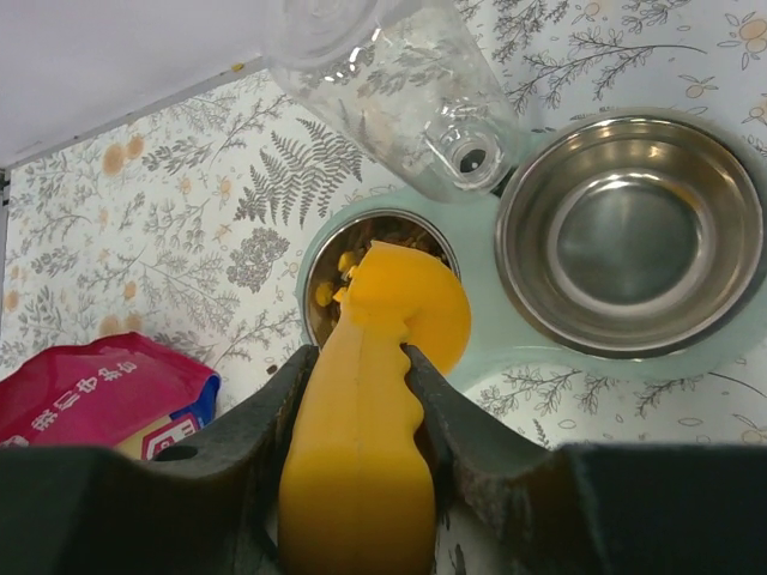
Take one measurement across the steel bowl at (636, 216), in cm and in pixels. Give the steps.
Physical size ≈ 12.9 cm
Edges: (636, 110), (636, 357)
Size in pixels = 357 − 110 = 247 px
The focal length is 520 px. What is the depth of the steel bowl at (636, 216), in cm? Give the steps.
Distance from the camera = focal length × physical size ÷ size in pixels = 520 × 12.9 ÷ 247 = 27.2 cm
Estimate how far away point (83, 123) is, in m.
0.632
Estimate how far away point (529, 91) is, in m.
0.360
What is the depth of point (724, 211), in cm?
26.0
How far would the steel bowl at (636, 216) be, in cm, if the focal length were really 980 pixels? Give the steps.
Distance from the camera = focal length × physical size ÷ size in pixels = 980 × 12.9 ÷ 247 = 51.2 cm
